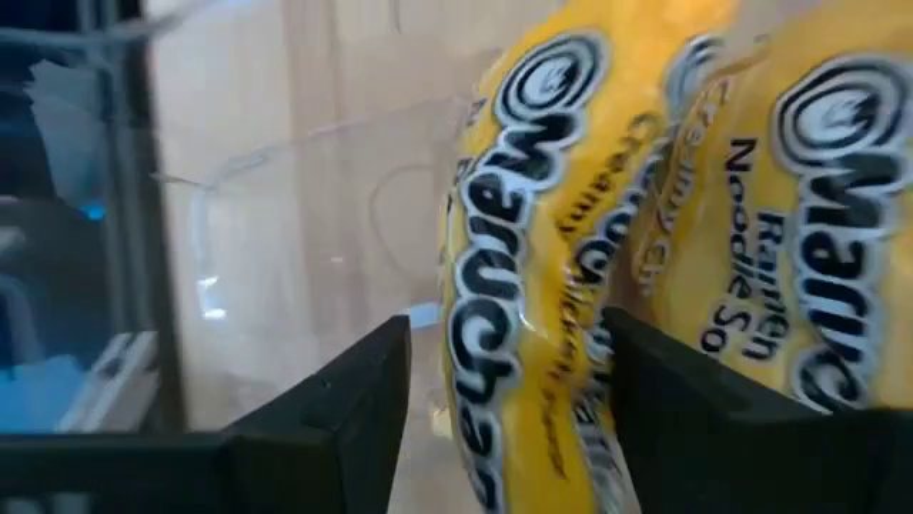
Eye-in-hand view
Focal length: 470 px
Compute the distance between the fingertips and the yellow Maruchan noodle packet at (x=585, y=92). Roughly is fine.
56 mm
